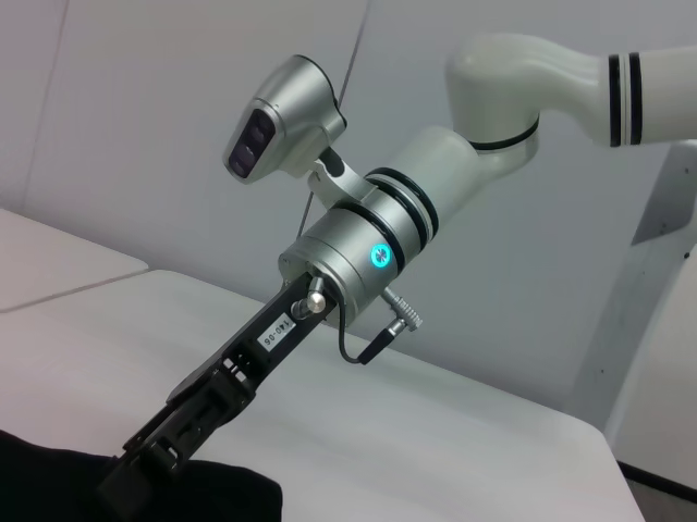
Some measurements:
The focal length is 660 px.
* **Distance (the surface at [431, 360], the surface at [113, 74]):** 0.547m
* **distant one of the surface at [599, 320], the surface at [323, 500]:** the surface at [599, 320]
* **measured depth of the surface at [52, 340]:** 0.555m
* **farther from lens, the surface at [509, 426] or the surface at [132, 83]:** the surface at [132, 83]
